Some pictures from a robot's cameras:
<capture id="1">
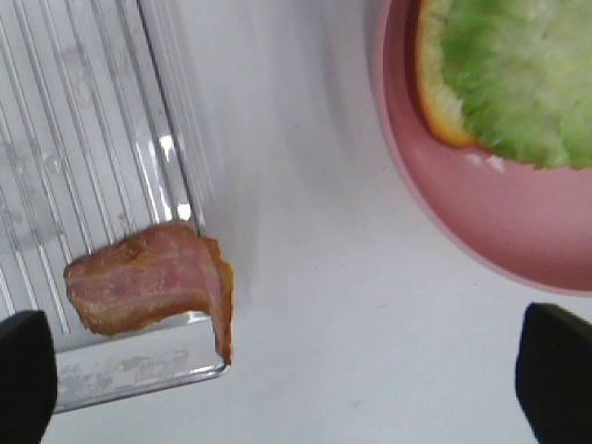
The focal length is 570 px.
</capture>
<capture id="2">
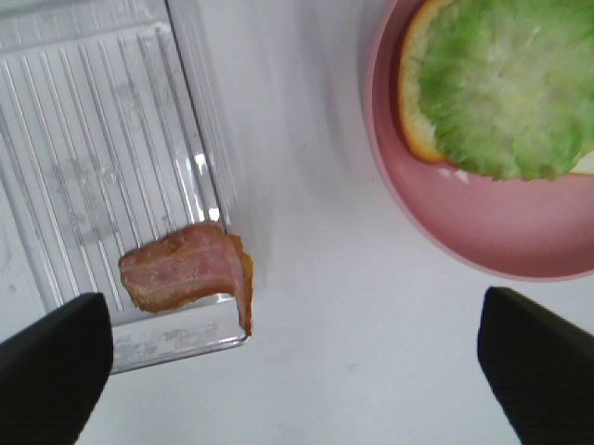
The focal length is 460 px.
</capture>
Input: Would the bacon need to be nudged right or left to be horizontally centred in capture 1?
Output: right
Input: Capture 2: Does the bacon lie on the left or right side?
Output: left
